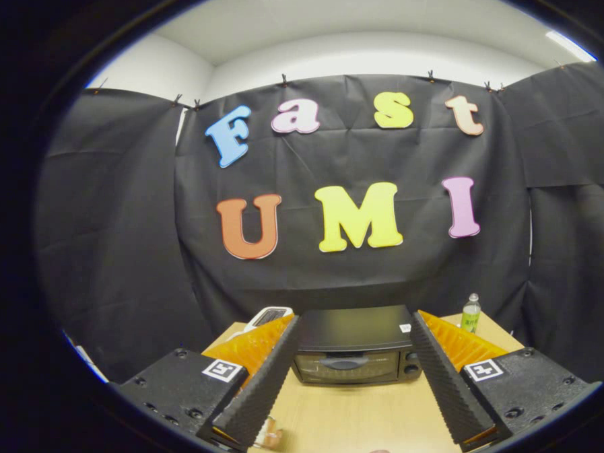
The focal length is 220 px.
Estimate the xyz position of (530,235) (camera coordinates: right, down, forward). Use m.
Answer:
(1.103, 0.032, 0.647)

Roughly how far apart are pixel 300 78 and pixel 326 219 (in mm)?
975

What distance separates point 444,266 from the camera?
0.764 metres

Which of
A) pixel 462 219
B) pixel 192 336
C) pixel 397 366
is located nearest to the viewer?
pixel 397 366

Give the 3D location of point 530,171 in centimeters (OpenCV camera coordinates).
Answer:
(110.5, -35.6, 61.7)

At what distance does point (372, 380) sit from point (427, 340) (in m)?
0.475

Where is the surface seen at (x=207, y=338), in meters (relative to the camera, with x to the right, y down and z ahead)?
(-0.531, 0.625, 0.922)

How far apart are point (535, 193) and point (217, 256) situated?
1580 mm

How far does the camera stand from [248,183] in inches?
38.16

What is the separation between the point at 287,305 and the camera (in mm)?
871

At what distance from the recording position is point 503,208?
0.714 metres

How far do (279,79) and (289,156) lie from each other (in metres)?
0.674

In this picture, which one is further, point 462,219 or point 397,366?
point 462,219

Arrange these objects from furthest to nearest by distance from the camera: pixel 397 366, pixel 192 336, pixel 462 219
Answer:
pixel 192 336 → pixel 462 219 → pixel 397 366

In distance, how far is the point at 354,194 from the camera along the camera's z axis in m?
0.887

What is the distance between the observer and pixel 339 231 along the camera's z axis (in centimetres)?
87.5

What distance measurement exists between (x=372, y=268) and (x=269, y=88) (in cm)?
121.0

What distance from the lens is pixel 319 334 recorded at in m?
0.481

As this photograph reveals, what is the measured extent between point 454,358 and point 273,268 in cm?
86.8

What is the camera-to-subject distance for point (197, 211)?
0.987 meters

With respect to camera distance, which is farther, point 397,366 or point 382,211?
point 382,211

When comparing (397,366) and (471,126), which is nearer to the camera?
(397,366)

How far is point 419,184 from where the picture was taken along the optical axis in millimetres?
837
